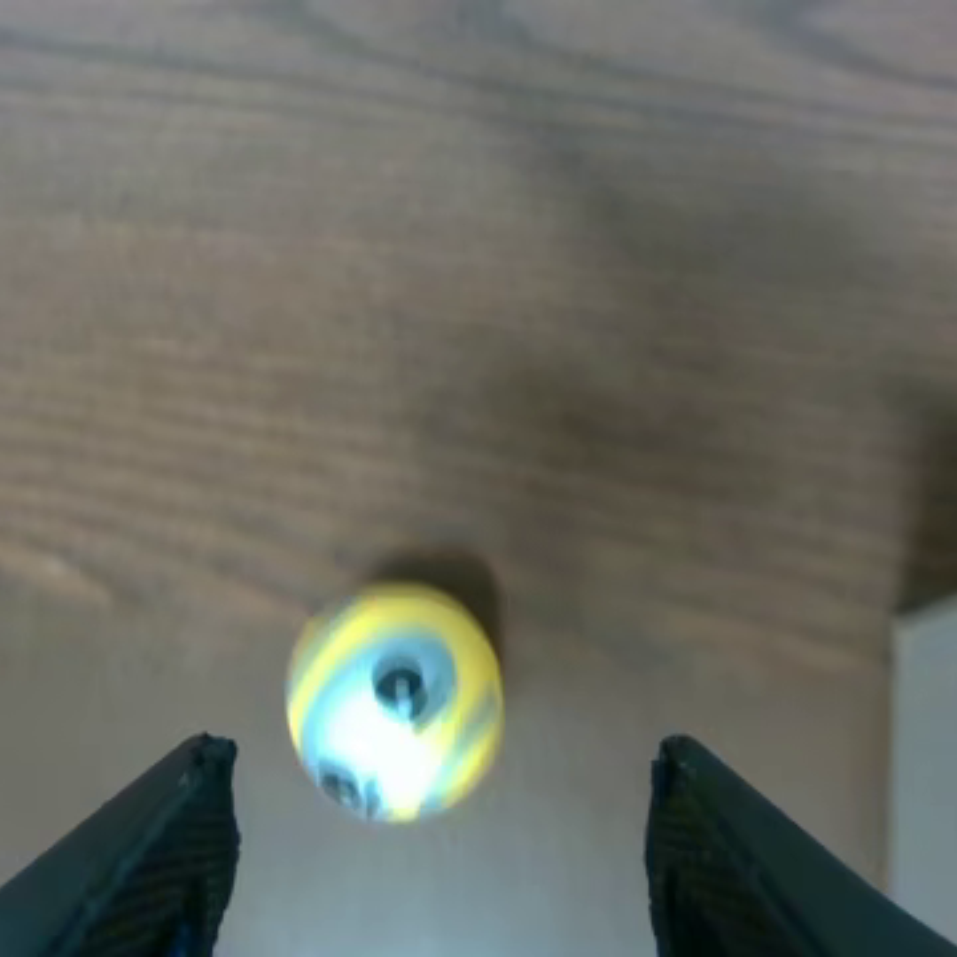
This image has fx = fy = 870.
<question>Work out how far the yellow ball seen at (394, 692) is from the camera's viewpoint. Answer in mm. A rough figure will do.</question>
<answer>212 mm</answer>
<question>Side offset from my fingertips to the yellow ball seen at (394, 692) (mm)? A rough figure will do.</question>
<answer>7 mm to the left</answer>
